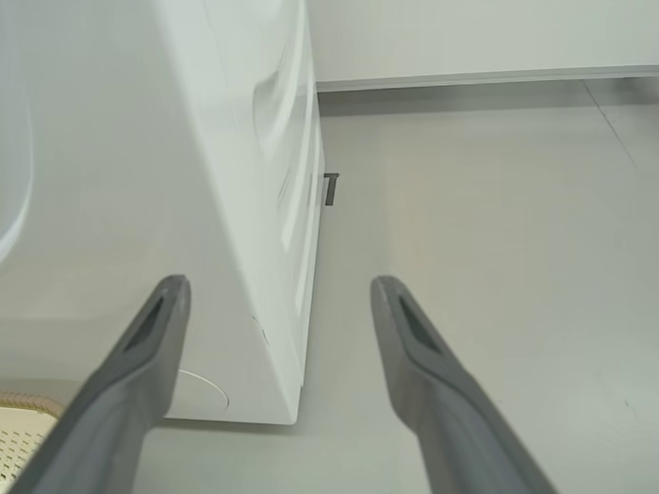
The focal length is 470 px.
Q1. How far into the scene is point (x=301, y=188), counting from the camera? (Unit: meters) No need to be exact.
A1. 0.48

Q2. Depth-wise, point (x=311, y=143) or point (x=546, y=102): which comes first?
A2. point (x=311, y=143)

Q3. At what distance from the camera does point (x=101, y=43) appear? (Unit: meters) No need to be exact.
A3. 0.17

